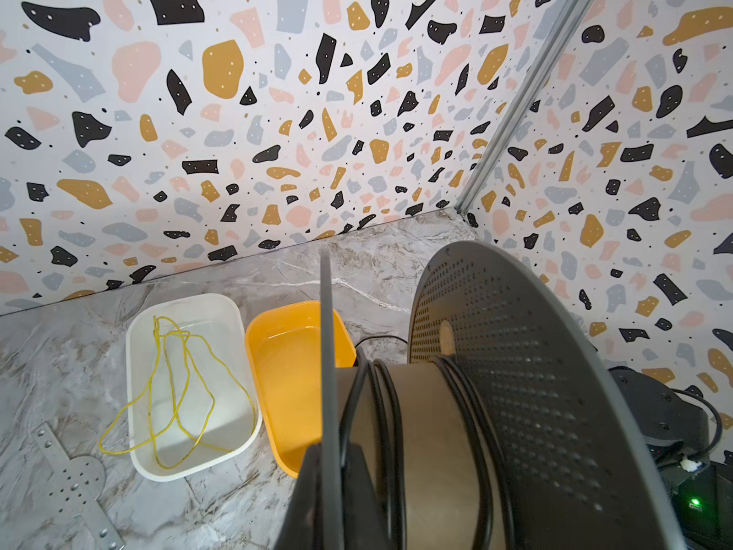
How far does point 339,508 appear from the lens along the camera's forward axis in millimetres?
60

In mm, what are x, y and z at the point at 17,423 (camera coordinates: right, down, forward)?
(-489, 193, 377)

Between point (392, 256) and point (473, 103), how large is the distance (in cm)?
33.9

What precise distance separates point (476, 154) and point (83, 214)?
2.679 feet

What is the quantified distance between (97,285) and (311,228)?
424 mm

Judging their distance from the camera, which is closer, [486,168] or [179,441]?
[179,441]

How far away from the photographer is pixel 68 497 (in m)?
0.346

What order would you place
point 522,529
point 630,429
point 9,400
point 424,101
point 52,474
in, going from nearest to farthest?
point 630,429
point 522,529
point 52,474
point 9,400
point 424,101

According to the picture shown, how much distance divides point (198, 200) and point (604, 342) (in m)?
0.872

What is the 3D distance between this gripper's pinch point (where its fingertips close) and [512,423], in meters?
0.061

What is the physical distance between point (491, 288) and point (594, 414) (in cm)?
4.9

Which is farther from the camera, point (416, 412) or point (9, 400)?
point (9, 400)

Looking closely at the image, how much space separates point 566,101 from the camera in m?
0.680

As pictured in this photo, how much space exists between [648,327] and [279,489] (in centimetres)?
73.6

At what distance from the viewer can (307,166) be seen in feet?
1.900

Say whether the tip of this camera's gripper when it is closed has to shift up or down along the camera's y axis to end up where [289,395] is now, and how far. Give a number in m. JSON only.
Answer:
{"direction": "down", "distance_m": 0.130}

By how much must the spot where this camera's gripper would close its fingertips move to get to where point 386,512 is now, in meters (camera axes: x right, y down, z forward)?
(0.016, 0.018, 0.008)

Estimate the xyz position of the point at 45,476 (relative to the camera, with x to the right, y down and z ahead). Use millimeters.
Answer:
(-423, 247, 354)

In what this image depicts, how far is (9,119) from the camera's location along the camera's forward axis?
1.043 ft

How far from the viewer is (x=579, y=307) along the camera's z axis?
2.453ft

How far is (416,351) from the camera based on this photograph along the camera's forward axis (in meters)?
0.199

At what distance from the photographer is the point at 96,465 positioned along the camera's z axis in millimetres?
371

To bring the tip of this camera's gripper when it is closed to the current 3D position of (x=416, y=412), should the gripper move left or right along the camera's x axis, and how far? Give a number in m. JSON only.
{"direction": "right", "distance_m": 0.029}

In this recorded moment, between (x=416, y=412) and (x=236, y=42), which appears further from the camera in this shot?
(x=236, y=42)

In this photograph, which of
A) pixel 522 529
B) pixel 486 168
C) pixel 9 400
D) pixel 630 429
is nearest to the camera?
pixel 630 429

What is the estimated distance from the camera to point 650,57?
0.575 m

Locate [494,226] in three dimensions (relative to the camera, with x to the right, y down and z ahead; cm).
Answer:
(34.0, -12.0, 87.9)
